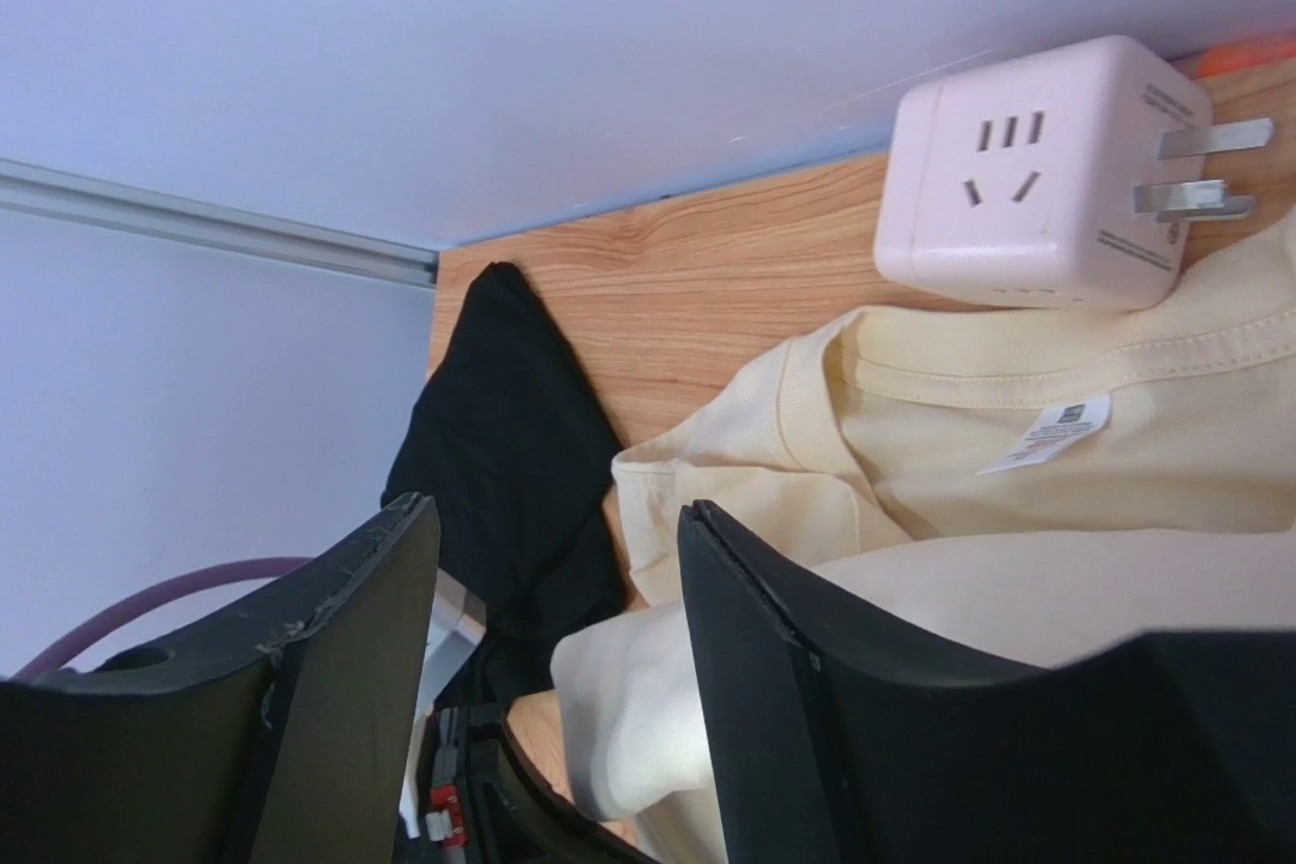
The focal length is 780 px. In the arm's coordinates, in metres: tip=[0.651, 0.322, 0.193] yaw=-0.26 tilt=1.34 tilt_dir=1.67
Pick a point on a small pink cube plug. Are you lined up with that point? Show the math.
Small pink cube plug: at (1042, 171)
Where the gripper would land if lowered straight down: (942, 553)
Error right in the image ≈ 0.053 m
Error up in the image ≈ 0.084 m
Image right, in the arm's axes = (cos(yaw), sin(yaw)) = (cos(-0.26), sin(-0.26)) = (0.966, -0.257)
Image up, in the arm's axes = (-sin(yaw), cos(yaw)) = (0.257, 0.966)
Move = error right × image right + error up × image up = 0.053 × (0.966, -0.257) + 0.084 × (0.257, 0.966) = (0.073, 0.068) m
Goal = tip + move = (0.651, 0.322) + (0.073, 0.068) = (0.724, 0.390) m
Distance to move = √(0.073² + 0.068²) = 0.100 m
Lined up (within 0.02 m)? 0.100 ≥ 0.02, so no
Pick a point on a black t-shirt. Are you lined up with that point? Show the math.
Black t-shirt: at (511, 433)
Where the gripper would land if lowered straight down: (942, 553)
Error right in the image ≈ -0.284 m
Error up in the image ≈ 0.102 m
Image right, in the arm's axes = (cos(yaw), sin(yaw)) = (cos(-0.26), sin(-0.26)) = (0.966, -0.257)
Image up, in the arm's axes = (-sin(yaw), cos(yaw)) = (0.257, 0.966)
Move = error right × image right + error up × image up = -0.284 × (0.966, -0.257) + 0.102 × (0.257, 0.966) = (-0.248, 0.172) m
Goal = tip + move = (0.651, 0.322) + (-0.248, 0.172) = (0.403, 0.494) m
Distance to move = √((-0.248)² + 0.172²) = 0.302 m
Lined up (within 0.02 m)? 0.302 ≥ 0.02, so no
